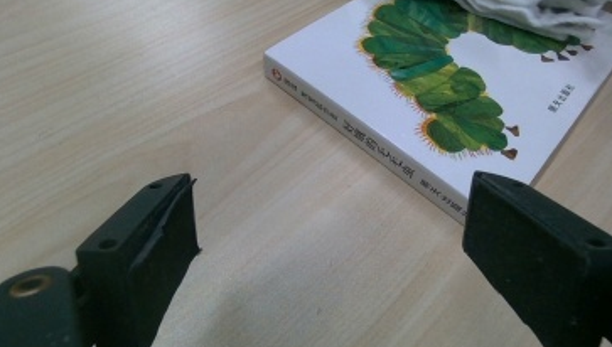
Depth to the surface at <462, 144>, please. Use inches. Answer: About 6.2 in from the camera.
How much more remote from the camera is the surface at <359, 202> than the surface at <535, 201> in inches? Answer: Depth difference is 3.0 in.
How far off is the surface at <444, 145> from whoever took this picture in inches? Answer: Approximately 6.1 in.
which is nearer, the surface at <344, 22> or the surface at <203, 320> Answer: The surface at <203, 320> is nearer the lens.
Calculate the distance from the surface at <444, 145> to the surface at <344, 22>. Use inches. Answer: Roughly 3.5 in in a straight line.
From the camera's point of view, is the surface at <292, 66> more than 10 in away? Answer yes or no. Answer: No.
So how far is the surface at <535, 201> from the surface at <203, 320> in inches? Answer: I'd say 4.3 in.
